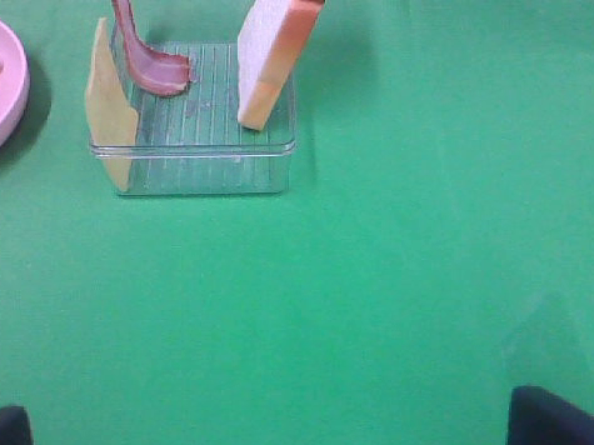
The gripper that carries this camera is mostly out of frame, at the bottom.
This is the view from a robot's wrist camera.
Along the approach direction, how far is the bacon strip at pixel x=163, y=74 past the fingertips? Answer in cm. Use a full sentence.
The fingertips would draw level with the bacon strip at pixel x=163, y=74 after a forward move of 42.6 cm.
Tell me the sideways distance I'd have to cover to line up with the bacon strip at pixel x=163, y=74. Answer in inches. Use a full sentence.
The side-to-side move that centers the gripper on the bacon strip at pixel x=163, y=74 is 2.7 in left.
